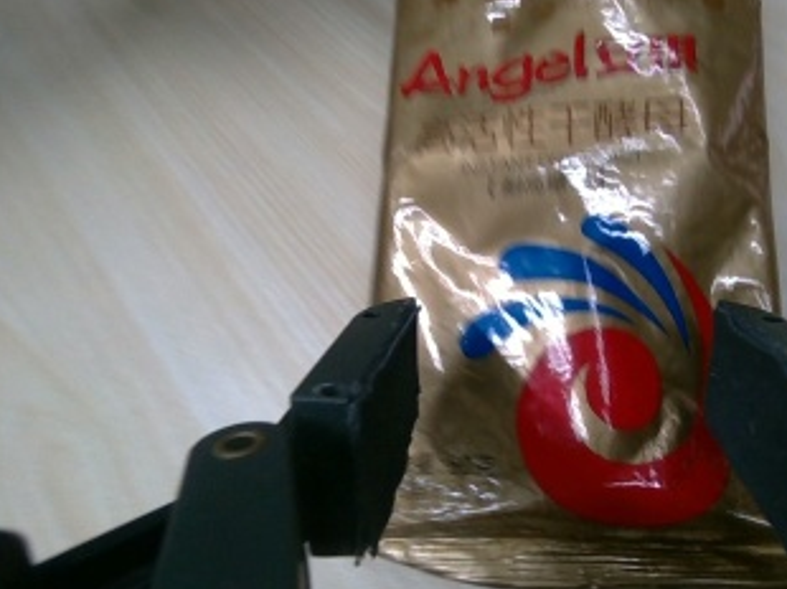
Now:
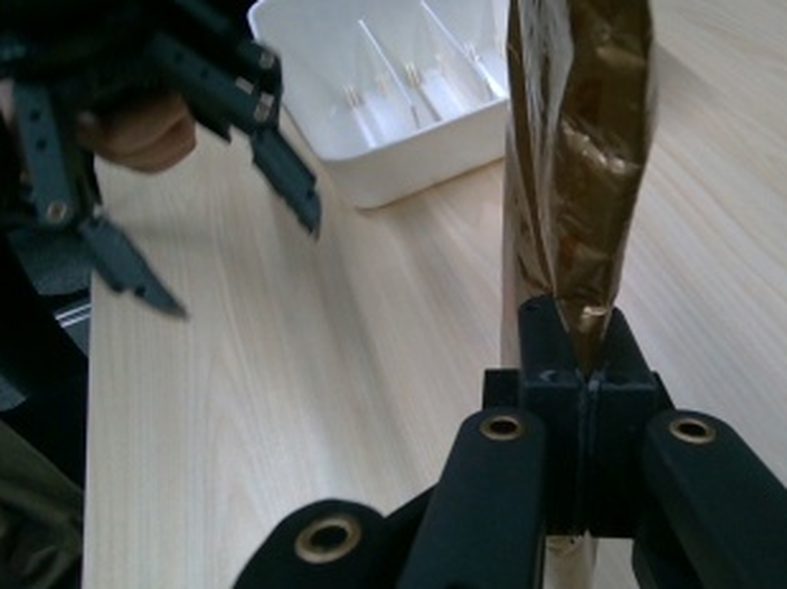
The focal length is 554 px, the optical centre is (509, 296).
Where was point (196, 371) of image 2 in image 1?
out of view
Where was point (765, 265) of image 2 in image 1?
out of view
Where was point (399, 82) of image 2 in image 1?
out of view
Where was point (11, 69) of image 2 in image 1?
out of view
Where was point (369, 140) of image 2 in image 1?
out of view
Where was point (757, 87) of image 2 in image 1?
out of view
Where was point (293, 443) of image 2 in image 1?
[59, 233]
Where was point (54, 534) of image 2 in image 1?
out of view
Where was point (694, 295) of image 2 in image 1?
out of view
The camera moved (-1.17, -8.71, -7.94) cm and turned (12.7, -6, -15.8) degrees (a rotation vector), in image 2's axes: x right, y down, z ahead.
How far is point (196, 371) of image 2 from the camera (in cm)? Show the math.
Same point in image 1: out of view, so can't triangulate
Estimated depth: about 30.3 cm
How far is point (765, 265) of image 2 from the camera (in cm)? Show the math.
Same point in image 1: out of view, so can't triangulate
Estimated depth: about 29.6 cm
